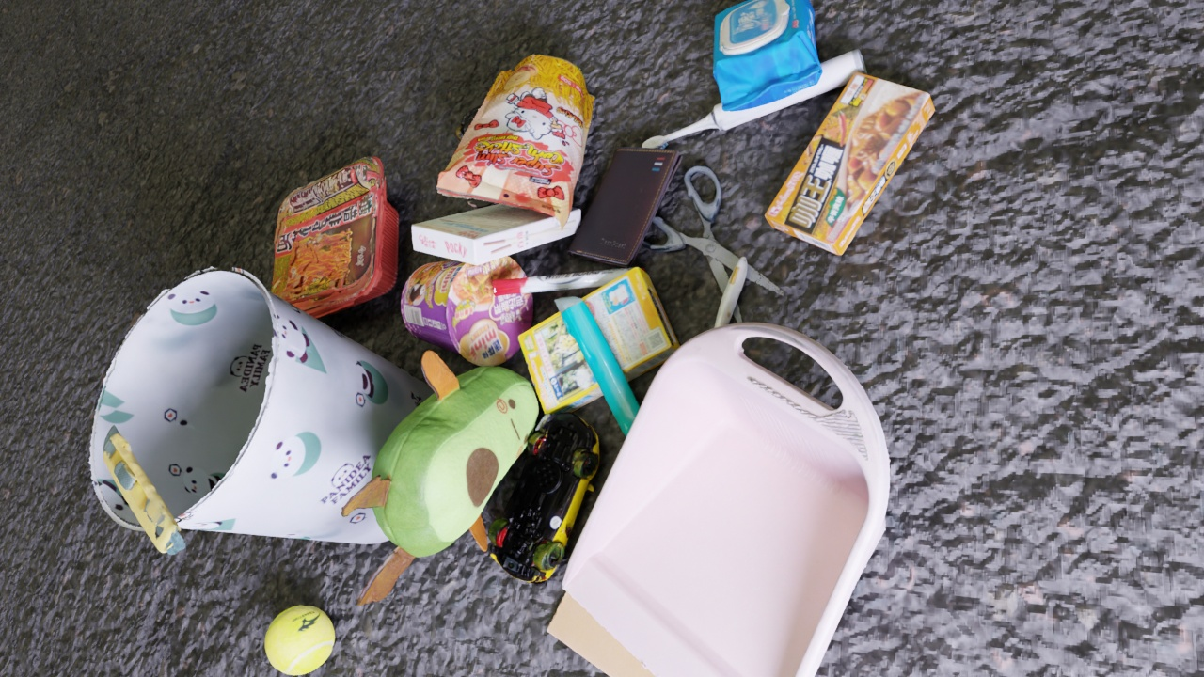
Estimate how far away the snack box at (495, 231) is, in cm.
84.8
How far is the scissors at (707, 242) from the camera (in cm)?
79.9
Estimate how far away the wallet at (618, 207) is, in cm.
84.6
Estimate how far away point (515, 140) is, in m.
0.837
